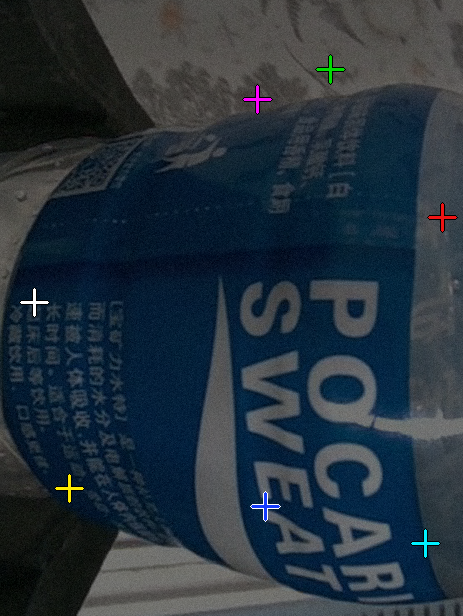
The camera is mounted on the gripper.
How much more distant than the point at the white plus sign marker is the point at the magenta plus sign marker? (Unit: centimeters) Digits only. 32.8
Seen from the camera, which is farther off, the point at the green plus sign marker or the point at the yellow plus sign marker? point at the green plus sign marker
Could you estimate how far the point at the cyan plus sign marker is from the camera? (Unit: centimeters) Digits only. 6.2
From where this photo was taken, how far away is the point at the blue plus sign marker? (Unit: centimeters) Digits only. 6.3
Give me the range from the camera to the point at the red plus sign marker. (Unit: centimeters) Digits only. 6.0
